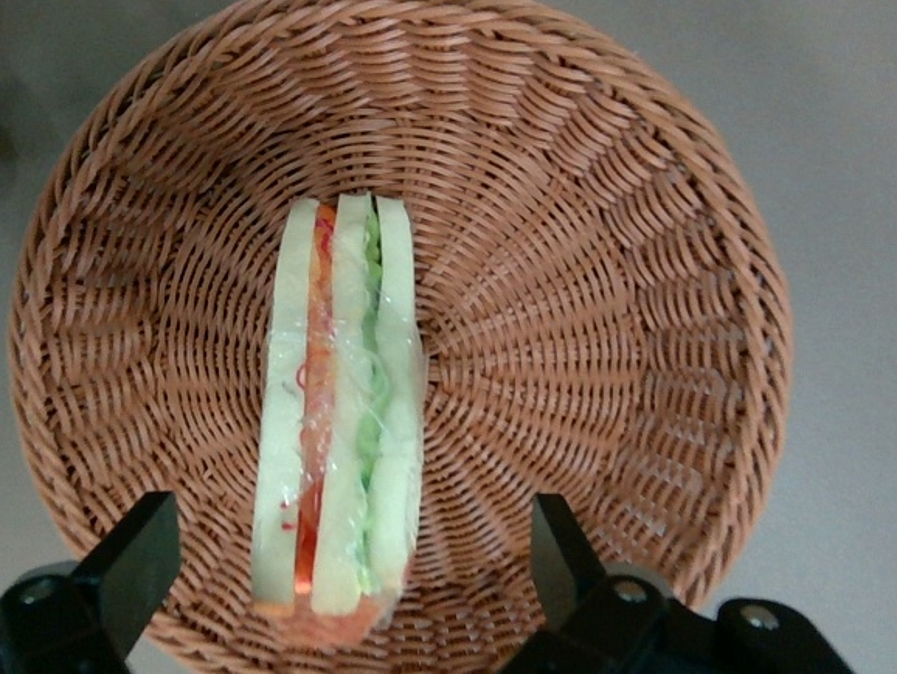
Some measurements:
Should the gripper go down or up in the frame to widen its gap from the triangular white-bread sandwich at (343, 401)? Down
Going sideways, which direction moves the gripper toward the basket at (606, 312): right or left? Right
Horizontal direction for moving the triangular white-bread sandwich to the basket at (606, 312)? (left/right) Right
